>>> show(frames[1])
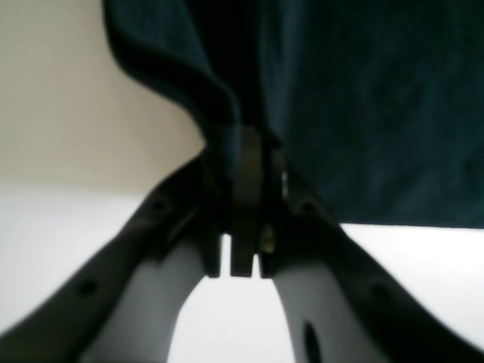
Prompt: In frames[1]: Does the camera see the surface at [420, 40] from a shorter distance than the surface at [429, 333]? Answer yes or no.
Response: no

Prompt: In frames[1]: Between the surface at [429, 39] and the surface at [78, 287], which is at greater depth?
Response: the surface at [429, 39]

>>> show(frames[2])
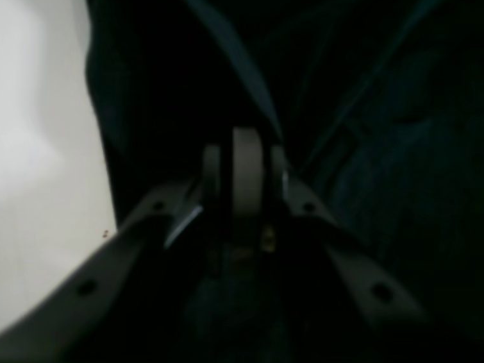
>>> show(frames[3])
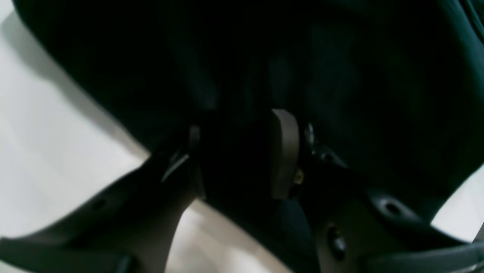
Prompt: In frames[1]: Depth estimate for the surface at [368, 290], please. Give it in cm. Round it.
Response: 6 cm

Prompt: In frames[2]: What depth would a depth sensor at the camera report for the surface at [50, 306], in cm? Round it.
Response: 6 cm

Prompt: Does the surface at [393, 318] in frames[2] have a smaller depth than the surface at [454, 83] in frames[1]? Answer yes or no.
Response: yes

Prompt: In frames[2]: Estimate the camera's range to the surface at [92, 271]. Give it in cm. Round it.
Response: 7 cm

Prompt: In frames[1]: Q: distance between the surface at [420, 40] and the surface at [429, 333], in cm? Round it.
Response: 17 cm

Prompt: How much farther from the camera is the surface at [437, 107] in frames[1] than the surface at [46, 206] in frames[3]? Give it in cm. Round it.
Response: 4 cm

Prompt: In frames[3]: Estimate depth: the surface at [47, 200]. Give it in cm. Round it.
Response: 14 cm

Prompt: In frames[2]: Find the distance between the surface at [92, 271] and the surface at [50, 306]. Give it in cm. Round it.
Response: 1 cm

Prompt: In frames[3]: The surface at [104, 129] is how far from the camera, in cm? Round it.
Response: 15 cm

